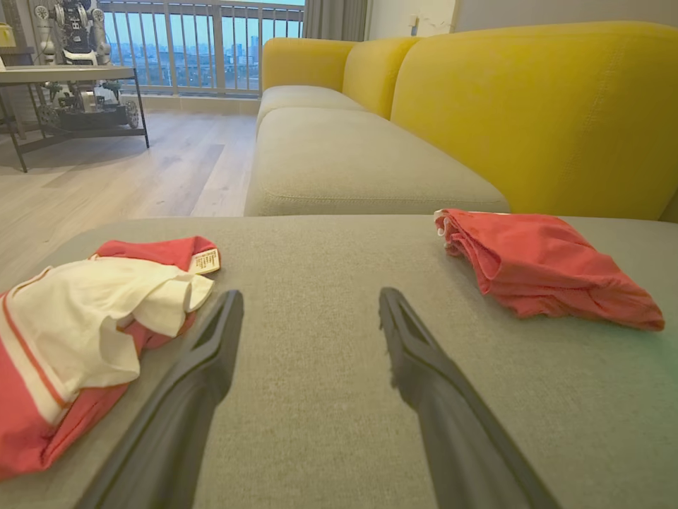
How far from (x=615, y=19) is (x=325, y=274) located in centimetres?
110.0

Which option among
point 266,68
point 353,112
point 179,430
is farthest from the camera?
point 266,68

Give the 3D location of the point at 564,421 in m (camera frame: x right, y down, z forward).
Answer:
(0.152, 0.113, 0.235)

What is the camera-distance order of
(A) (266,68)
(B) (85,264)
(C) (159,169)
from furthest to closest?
(A) (266,68) > (C) (159,169) > (B) (85,264)

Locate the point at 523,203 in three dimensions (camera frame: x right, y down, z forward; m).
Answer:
(0.407, -0.113, 0.800)

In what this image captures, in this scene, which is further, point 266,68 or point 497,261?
point 266,68

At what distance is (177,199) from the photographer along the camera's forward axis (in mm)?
1472

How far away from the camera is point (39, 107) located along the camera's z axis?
2149mm

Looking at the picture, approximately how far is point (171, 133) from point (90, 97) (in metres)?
0.64

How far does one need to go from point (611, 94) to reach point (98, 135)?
261.6 cm

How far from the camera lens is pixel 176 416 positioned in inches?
2.40

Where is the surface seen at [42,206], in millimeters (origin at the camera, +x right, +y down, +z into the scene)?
(-1213, -202, 1300)

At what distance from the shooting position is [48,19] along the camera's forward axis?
2058mm

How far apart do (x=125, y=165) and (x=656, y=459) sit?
7.178 feet

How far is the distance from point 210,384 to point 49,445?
0.18 meters

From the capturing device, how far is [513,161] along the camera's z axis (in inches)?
32.51

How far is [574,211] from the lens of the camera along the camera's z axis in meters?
0.75

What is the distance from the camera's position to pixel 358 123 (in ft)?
4.06

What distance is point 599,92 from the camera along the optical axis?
655mm

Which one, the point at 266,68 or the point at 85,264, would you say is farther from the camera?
the point at 266,68

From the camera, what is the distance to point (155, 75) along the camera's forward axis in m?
3.48

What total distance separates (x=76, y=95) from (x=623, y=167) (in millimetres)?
3143

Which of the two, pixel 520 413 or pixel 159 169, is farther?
pixel 159 169
